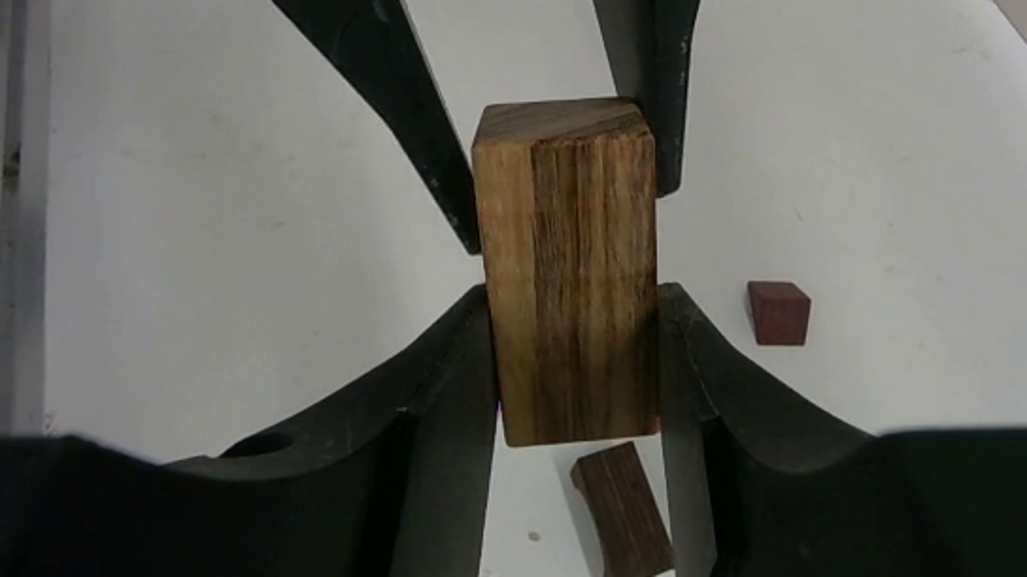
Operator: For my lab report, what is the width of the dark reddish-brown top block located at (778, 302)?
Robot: 3.3 cm
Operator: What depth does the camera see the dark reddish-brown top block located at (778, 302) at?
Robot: 42.5 cm
